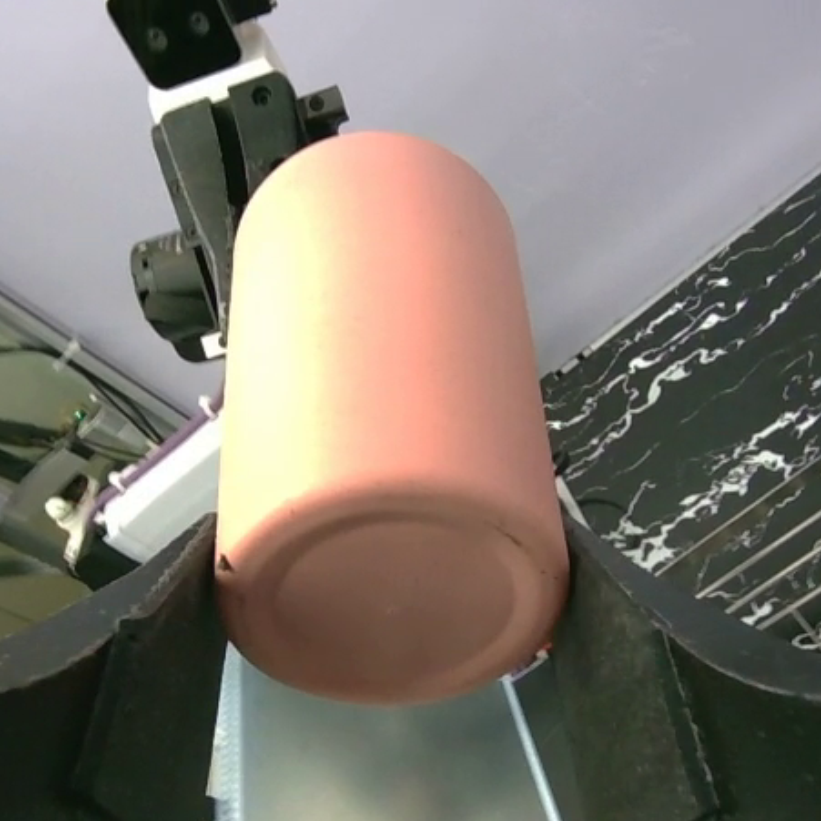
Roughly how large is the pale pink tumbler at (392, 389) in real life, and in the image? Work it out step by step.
Real span ≈ 12.9 cm
Edges: (392, 133), (392, 701)
Span in pixels = 701 - 133 = 568 px
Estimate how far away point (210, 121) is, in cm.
26.6
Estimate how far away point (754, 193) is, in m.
0.722
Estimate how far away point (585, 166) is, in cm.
70.9
